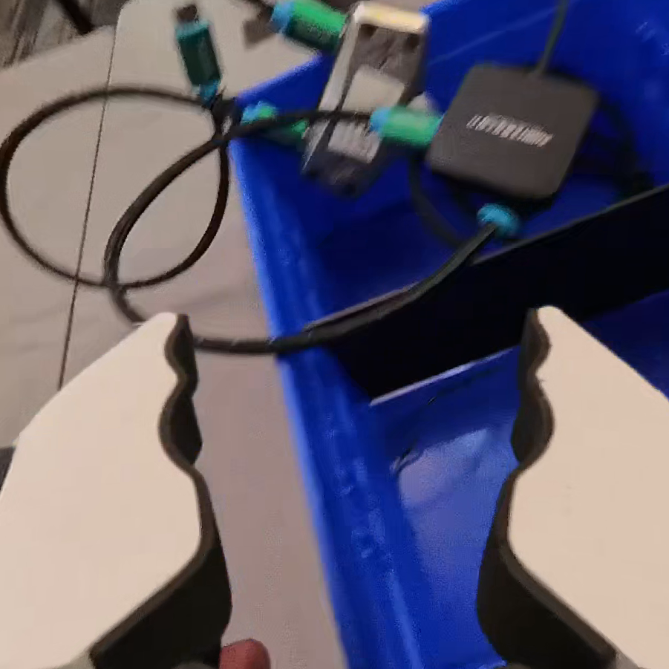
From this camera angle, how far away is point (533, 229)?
33.8 cm

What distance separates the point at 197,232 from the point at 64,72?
341mm

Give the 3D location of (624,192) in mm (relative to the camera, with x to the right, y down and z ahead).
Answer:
(158, -76, 323)

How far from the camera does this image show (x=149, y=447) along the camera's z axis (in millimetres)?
88

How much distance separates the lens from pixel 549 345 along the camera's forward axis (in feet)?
0.357

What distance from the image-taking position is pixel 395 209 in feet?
1.237

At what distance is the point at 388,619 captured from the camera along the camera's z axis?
0.190m

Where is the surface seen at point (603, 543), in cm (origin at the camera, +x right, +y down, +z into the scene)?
(3.3, 2.6, 7.1)

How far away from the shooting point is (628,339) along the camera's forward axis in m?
0.284

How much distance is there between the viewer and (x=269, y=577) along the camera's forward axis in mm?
282

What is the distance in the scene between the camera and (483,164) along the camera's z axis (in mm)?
265

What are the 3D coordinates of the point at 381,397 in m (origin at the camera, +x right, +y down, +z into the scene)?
(0.024, 0.033, 0.304)

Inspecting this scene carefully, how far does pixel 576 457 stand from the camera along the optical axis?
3.28 inches
